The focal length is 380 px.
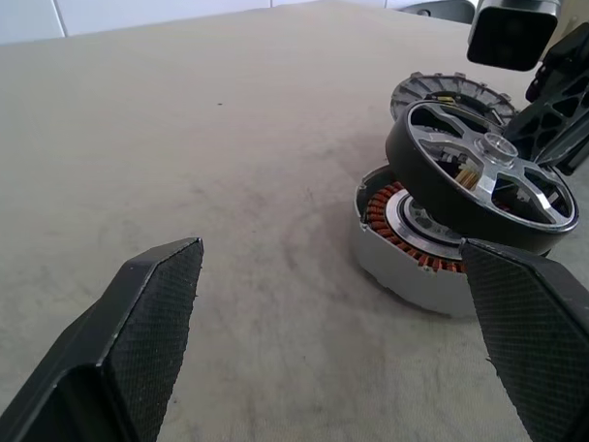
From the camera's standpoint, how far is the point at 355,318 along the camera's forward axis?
0.15 m

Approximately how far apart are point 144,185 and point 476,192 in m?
0.17

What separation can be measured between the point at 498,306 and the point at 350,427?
0.201 ft

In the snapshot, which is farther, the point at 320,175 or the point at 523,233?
the point at 320,175

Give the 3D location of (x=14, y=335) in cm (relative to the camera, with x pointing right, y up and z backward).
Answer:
(-10.1, -4.1, -13.6)

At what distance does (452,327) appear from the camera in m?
0.14

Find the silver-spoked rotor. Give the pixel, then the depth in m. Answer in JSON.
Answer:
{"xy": [481, 178], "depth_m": 0.121}

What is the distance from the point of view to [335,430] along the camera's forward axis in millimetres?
114

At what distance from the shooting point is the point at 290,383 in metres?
0.12

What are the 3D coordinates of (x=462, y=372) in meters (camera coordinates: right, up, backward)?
(0.058, -0.052, -0.129)

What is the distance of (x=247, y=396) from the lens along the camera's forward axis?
0.12 m

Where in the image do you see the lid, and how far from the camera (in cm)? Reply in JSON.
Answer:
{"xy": [452, 90], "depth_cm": 21.2}

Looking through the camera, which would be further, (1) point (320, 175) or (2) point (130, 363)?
(1) point (320, 175)

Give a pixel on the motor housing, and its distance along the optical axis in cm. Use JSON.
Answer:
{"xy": [414, 240], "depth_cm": 14.8}

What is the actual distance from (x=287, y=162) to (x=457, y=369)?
0.15m

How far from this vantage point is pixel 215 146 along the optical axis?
0.25 m

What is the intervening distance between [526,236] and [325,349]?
0.07 m

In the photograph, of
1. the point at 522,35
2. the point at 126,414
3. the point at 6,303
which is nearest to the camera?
the point at 126,414

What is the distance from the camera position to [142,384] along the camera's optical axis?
6.7 cm

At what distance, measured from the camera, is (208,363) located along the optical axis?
12.9cm
